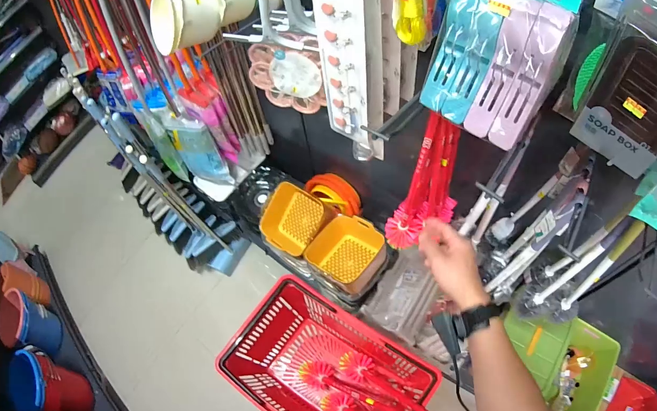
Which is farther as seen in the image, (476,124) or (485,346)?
(485,346)

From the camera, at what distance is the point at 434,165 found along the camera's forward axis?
66.1 cm

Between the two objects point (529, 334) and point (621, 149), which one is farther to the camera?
point (529, 334)

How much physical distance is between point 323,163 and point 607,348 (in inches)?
58.23

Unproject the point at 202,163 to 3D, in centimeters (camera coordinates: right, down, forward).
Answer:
(-54.9, -18.3, 134.7)

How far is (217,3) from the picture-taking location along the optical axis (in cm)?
58.2

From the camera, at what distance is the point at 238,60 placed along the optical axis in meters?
0.946

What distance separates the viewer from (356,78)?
0.460 m

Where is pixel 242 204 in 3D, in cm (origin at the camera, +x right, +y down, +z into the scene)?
(-39.5, -0.5, 146.3)

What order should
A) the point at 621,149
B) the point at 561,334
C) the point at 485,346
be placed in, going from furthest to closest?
the point at 561,334, the point at 485,346, the point at 621,149

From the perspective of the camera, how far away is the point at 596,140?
24.0 centimetres

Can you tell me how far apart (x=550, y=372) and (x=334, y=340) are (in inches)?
30.52

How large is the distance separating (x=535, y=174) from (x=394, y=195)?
663 millimetres

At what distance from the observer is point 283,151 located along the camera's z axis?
154.0 centimetres

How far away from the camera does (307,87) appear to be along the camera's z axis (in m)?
0.868

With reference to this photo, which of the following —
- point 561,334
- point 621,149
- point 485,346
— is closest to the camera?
point 621,149

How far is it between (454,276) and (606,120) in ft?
0.969

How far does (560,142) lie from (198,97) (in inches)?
46.58

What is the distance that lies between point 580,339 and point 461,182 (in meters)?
0.975

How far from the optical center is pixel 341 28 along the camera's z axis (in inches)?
15.78

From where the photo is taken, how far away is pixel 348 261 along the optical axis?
119.5 centimetres

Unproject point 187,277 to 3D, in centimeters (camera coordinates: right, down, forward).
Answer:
(-83.3, 41.3, 176.5)
